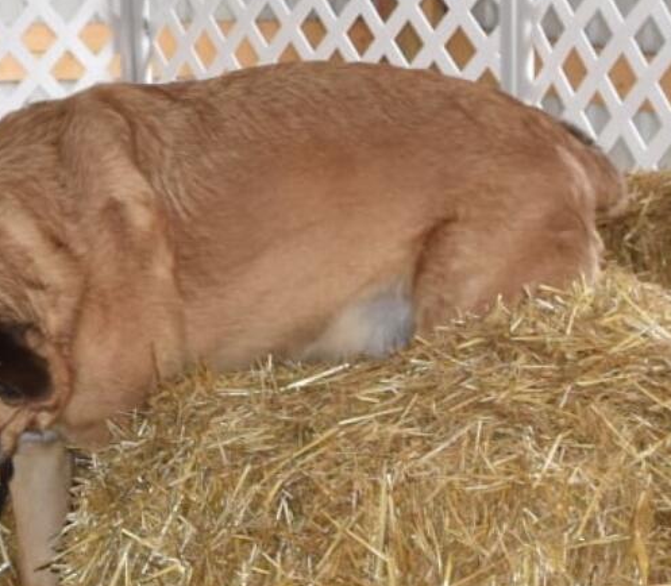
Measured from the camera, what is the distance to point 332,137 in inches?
182

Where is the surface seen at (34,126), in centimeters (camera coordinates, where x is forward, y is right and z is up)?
(459, -63, 35)

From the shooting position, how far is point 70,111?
4625 mm

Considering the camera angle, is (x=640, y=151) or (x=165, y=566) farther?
(x=640, y=151)

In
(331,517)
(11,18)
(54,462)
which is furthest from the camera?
(11,18)

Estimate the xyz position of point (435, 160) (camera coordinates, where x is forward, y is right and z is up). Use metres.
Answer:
(4.63, 0.21, 0.28)

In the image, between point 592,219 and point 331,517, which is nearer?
point 331,517

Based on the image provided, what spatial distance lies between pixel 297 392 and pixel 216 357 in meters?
0.51

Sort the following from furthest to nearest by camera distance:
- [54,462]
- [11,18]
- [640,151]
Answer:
[11,18] > [640,151] > [54,462]

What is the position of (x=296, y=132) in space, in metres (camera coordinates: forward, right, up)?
(4.62, -0.08, 0.34)

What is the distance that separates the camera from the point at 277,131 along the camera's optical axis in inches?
182

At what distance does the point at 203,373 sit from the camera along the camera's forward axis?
4.35 metres

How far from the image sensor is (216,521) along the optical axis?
3.91 metres

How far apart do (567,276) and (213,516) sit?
3.59 feet

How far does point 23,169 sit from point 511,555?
1.38 m

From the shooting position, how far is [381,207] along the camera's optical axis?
15.1 feet

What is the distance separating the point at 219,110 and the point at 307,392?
2.65ft

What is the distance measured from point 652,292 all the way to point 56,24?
5423 mm

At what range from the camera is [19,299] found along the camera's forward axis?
4194 mm

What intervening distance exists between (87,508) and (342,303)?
2.63 ft

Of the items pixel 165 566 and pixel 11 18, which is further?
pixel 11 18

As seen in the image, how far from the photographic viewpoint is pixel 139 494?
407 cm

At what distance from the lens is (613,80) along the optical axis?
31.5 ft
